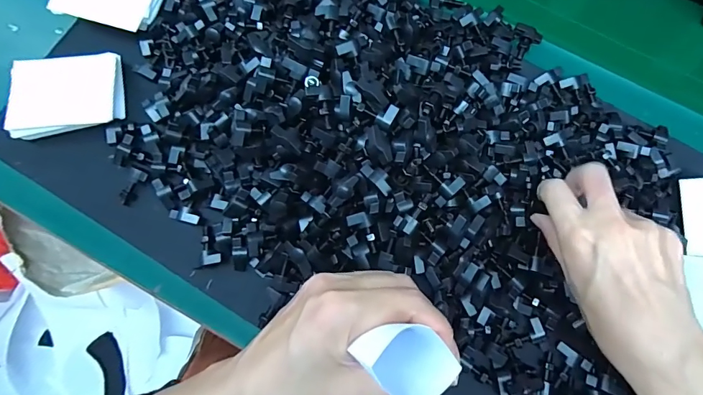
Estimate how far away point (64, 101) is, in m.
0.328
